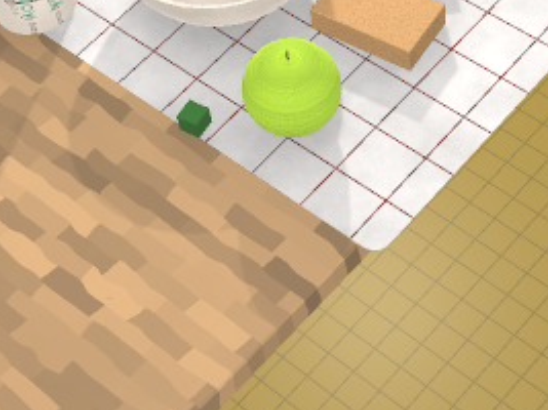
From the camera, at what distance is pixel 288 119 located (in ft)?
3.976

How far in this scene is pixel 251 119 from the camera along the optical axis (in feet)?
4.185

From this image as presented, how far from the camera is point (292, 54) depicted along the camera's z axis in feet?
3.976

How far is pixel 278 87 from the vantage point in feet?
3.946

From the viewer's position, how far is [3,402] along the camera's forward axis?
115.0 centimetres
